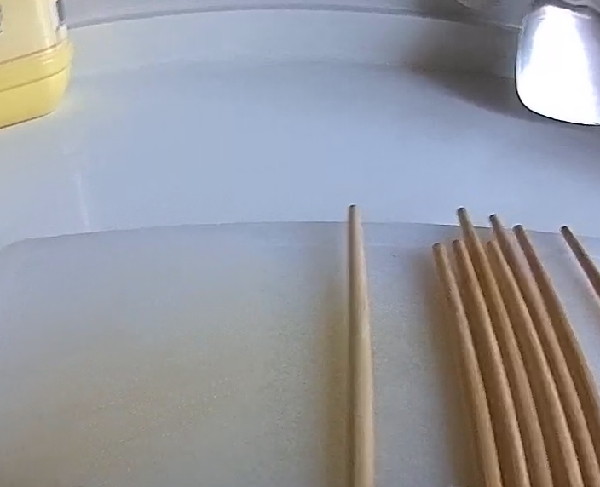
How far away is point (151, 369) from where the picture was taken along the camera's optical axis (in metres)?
0.142

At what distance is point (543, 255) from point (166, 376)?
150 mm

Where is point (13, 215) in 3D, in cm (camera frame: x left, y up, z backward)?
(12.9, 1.8, -21.3)

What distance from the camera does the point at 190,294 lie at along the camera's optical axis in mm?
165

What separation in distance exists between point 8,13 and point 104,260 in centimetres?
17.3

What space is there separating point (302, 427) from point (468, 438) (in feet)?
0.152

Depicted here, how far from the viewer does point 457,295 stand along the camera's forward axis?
0.550 feet

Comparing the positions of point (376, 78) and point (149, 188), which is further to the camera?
point (376, 78)

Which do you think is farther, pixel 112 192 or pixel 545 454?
pixel 112 192

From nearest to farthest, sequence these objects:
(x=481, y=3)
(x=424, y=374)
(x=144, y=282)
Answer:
(x=424, y=374) < (x=144, y=282) < (x=481, y=3)

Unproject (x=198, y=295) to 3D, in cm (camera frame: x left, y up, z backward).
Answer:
(3.3, -1.6, -16.5)

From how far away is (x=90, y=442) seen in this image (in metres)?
0.123

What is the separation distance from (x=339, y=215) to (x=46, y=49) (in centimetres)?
19.5

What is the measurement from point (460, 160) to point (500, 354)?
13.9 cm

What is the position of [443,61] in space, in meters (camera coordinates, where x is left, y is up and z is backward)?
(-0.107, 0.140, -0.368)

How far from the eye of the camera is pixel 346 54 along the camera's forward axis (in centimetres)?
35.9

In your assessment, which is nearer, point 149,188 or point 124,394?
point 124,394

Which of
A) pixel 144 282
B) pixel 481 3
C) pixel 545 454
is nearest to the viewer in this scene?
pixel 545 454

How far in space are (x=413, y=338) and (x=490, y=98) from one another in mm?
245

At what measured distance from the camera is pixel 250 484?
0.118 meters

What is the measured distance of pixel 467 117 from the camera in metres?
0.308

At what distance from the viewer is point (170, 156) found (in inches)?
9.84

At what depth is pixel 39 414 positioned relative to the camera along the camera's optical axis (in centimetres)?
12.8
